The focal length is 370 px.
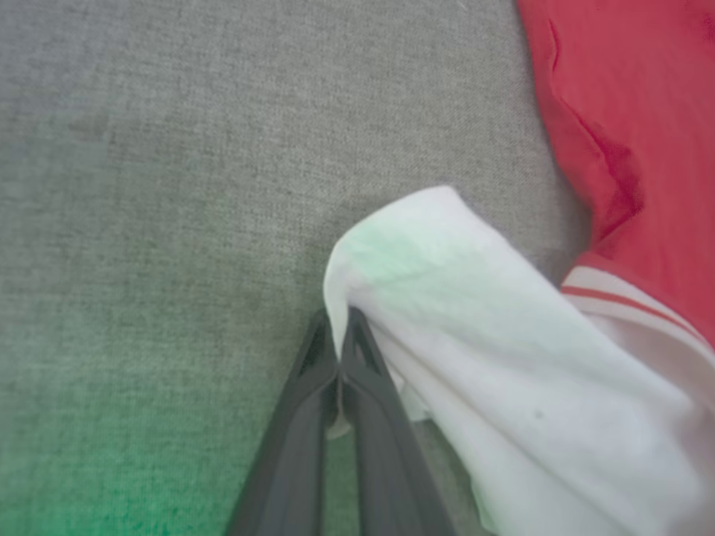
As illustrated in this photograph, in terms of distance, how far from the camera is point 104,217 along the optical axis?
81 millimetres

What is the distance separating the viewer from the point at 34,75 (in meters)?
0.083

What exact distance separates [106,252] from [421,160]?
0.282 feet

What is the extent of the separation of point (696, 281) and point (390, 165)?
0.129 m

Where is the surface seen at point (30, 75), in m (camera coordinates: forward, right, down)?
(0.083, -0.082, -0.048)

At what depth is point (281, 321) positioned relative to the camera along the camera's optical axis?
0.286ft

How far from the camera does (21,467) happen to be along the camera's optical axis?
0.069m

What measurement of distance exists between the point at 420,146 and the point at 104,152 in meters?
0.084

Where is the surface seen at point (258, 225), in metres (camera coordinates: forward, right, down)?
(0.090, -0.025, -0.011)

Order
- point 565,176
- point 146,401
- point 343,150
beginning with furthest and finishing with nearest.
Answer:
point 565,176
point 343,150
point 146,401

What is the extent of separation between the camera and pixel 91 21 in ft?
0.295

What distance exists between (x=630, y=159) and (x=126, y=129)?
0.549 feet

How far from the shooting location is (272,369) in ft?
0.279

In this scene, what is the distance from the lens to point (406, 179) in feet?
0.343

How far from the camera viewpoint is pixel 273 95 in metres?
0.099

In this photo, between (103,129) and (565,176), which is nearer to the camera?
(103,129)

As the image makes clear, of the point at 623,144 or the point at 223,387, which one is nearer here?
the point at 223,387

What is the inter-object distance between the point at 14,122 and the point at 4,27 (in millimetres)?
30

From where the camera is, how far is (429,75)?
0.378 ft

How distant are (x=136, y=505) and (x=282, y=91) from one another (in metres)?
0.106

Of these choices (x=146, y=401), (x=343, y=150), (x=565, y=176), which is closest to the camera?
(x=146, y=401)

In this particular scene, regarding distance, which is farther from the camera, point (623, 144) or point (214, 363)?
point (623, 144)

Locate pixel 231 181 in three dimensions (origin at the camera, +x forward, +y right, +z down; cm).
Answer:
(9.0, -3.2, -2.2)
